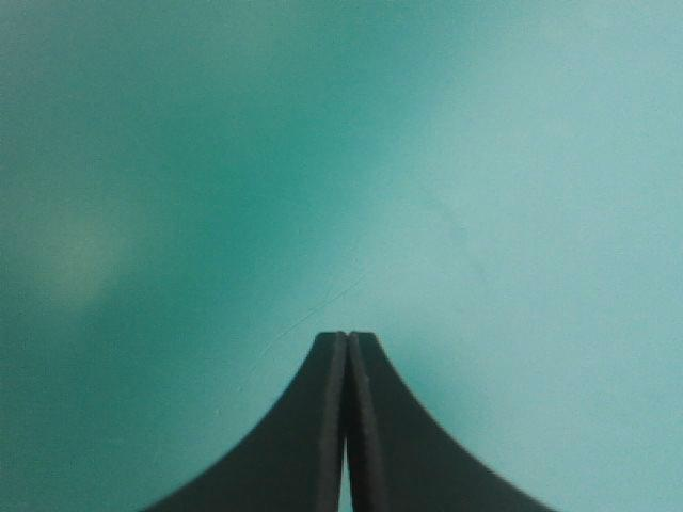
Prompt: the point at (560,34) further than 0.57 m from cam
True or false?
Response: false

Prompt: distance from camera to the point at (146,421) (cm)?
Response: approx. 30.0 cm

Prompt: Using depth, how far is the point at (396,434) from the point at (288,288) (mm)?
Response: approx. 236 mm

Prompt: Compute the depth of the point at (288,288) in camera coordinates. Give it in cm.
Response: approx. 31.0 cm

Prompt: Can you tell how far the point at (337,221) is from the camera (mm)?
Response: approx. 316 mm

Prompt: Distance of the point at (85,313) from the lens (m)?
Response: approx. 0.318 m

